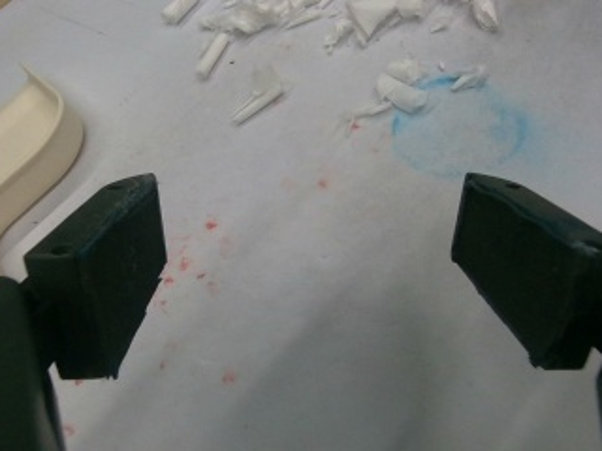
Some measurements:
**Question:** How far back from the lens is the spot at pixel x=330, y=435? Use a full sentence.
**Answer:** From where the picture was taken, the spot at pixel x=330, y=435 is about 11.0 cm away.

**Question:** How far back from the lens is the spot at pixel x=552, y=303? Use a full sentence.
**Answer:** From where the picture was taken, the spot at pixel x=552, y=303 is about 7.8 cm away.

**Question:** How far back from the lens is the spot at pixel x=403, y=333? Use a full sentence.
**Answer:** From where the picture was taken, the spot at pixel x=403, y=333 is about 11.9 cm away.

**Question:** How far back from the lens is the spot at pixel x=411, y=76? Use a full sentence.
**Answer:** From where the picture was taken, the spot at pixel x=411, y=76 is about 16.5 cm away.

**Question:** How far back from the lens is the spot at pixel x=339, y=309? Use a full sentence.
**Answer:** From where the picture was taken, the spot at pixel x=339, y=309 is about 12.7 cm away.

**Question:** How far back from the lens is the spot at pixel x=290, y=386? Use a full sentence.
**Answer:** From where the picture was taken, the spot at pixel x=290, y=386 is about 11.9 cm away.

